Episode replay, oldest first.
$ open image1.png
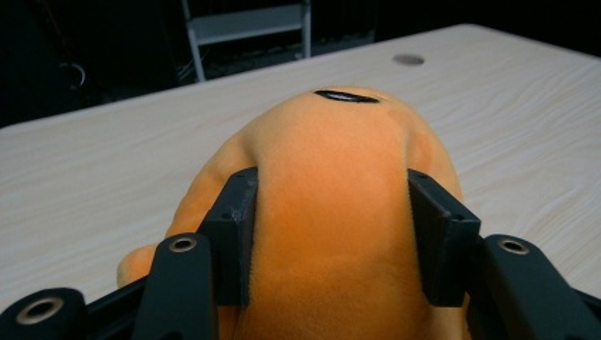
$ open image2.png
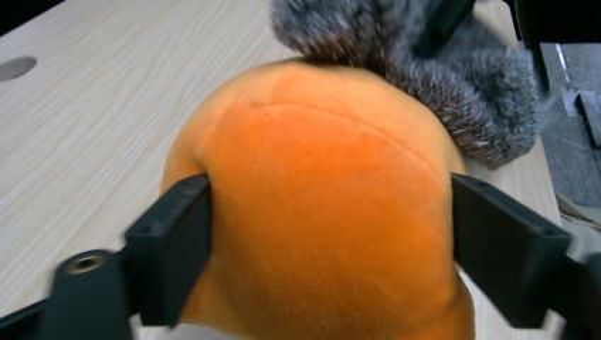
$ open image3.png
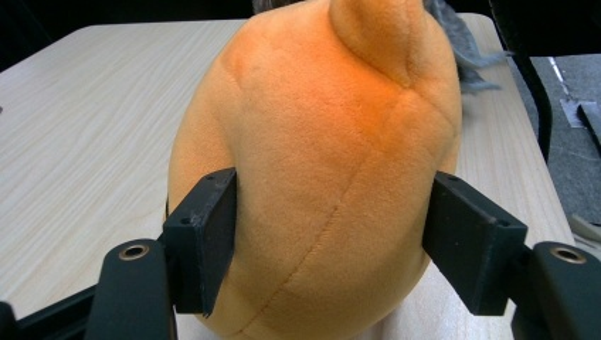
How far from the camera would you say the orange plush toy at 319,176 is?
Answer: 8 cm
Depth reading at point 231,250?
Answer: 9 cm
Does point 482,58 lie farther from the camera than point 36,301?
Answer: Yes
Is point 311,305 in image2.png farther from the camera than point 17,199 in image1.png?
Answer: No
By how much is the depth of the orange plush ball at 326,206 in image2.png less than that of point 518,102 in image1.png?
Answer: 30 cm
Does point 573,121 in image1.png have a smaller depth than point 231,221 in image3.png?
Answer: No
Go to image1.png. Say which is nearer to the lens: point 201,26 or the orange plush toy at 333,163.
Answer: The orange plush toy at 333,163
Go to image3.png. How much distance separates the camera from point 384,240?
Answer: 8 cm
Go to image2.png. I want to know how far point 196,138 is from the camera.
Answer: 9 cm
